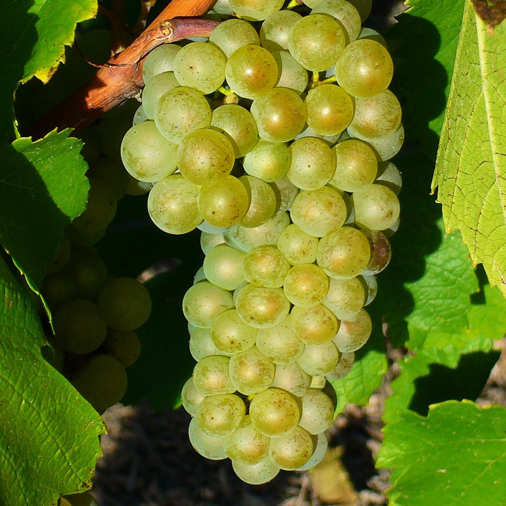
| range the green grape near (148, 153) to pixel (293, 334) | 62 millimeters |
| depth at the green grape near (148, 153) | 248 millimeters |
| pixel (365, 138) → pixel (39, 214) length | 87 millimeters |
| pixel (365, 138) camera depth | 254 millimeters |
